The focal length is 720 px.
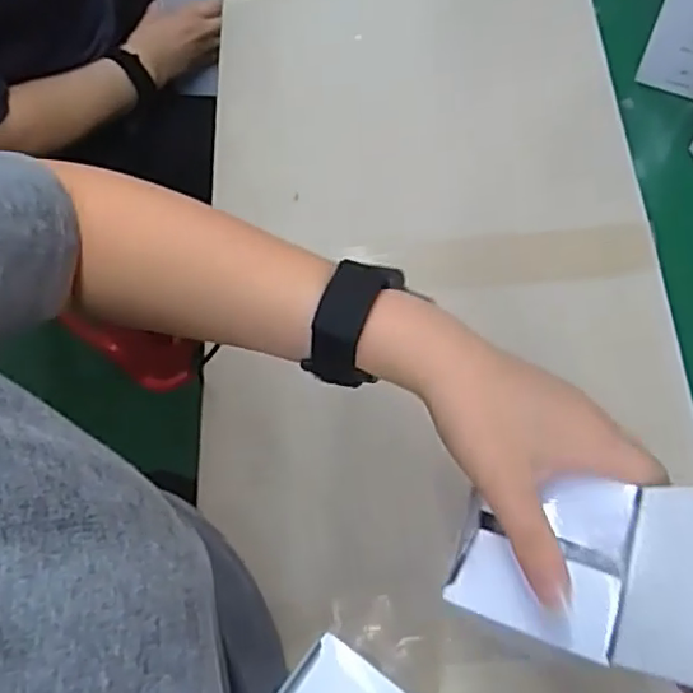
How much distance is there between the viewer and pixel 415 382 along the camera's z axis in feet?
1.000

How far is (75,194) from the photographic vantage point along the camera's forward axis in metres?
0.318

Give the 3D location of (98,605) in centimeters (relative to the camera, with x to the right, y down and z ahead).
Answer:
(-6.6, 6.9, 20.5)

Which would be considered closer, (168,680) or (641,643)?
(168,680)

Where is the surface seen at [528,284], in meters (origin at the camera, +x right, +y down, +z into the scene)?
(0.141, -0.048, 0.549)

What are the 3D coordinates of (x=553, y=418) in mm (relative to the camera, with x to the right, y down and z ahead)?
(89, 30, 309)

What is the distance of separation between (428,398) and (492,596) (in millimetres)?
85

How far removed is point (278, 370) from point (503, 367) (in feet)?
0.738

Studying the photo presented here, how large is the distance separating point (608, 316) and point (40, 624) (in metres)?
0.462

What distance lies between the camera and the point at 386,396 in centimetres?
50.6

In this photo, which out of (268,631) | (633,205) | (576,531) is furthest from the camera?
(633,205)

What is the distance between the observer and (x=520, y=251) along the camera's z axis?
0.553 meters

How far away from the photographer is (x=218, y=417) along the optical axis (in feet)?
1.667

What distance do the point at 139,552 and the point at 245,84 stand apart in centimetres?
52.2

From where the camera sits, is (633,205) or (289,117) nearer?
(633,205)

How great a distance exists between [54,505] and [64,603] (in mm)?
25

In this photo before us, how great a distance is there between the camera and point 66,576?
0.659ft

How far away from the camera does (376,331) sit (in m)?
0.309

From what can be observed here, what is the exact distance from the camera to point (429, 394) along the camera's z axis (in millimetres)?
302

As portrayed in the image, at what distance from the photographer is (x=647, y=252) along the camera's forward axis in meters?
0.532

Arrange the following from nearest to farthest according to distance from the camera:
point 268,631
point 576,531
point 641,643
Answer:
point 641,643 < point 576,531 < point 268,631

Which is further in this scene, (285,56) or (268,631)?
(285,56)

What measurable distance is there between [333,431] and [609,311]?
0.762 feet
